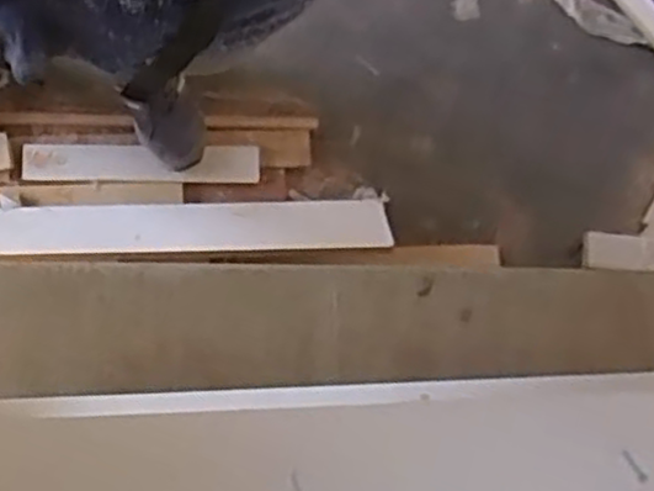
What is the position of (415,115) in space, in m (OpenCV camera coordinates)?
(0.129, -0.210, 1.457)

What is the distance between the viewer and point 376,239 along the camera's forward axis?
1.390 metres

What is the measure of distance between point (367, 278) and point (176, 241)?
718mm

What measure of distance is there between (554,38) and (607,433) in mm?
982

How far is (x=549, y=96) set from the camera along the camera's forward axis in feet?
4.824

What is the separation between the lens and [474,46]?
1482mm

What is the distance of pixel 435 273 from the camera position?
0.648 m

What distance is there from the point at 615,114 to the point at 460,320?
0.939 m

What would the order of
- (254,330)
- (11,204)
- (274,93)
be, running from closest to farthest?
(254,330), (11,204), (274,93)

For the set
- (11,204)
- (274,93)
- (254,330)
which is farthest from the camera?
(274,93)

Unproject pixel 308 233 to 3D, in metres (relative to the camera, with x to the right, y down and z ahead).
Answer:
(-0.036, -0.020, 1.382)

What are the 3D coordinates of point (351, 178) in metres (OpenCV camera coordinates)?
(0.029, -0.108, 1.419)

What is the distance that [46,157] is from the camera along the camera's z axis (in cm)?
128.5

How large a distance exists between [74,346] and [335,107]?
3.031 feet

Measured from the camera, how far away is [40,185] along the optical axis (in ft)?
4.178

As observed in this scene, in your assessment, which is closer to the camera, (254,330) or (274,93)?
(254,330)

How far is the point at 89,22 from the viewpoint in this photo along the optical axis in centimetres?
53.2

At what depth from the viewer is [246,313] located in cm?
61.7

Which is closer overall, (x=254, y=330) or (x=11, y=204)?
(x=254, y=330)

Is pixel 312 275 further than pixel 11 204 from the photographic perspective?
No

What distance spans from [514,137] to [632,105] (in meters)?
0.187

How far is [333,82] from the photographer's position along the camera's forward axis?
144.3cm

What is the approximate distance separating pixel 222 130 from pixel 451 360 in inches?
31.85
